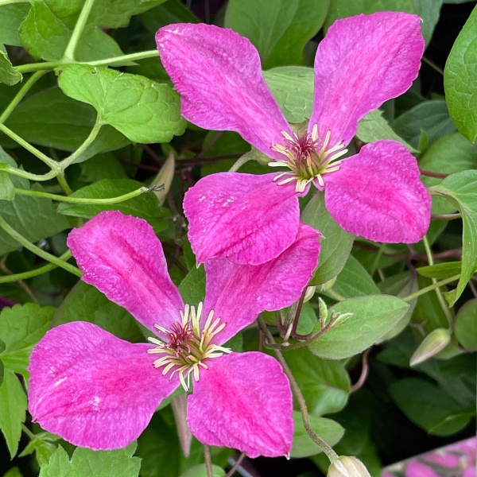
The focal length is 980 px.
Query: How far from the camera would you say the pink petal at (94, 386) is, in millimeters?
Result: Somewhere near 292 mm.
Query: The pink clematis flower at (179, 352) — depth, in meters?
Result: It's about 0.304 m away.
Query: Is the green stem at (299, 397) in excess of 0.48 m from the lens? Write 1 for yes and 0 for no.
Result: 0
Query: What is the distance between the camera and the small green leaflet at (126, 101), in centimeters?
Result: Close to 30.7 cm.
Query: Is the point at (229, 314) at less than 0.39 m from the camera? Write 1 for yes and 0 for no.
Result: 1
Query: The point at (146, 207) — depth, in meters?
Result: Looks like 0.331 m.
